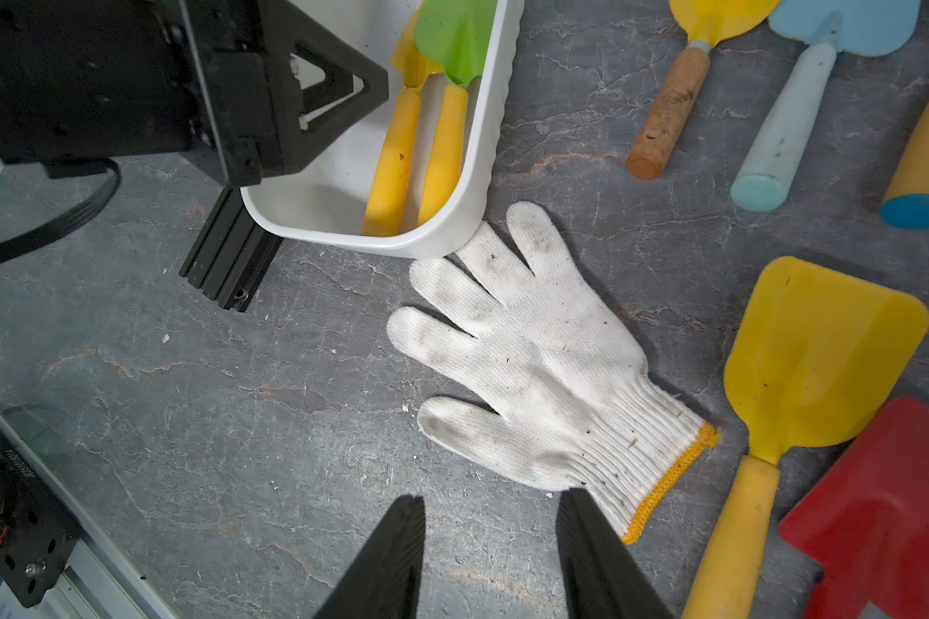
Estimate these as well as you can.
Can you tell me the distance from the gripper's fingers to the yellow shovel at [830, 335]?
approx 8.5 inches
Can you tell me the distance from the gripper's fingers to the white storage box at [309, 206]?
approx 10.6 inches
Can you tell me the distance from the gripper's fingers to the white glove at [544, 353]?
approx 5.9 inches
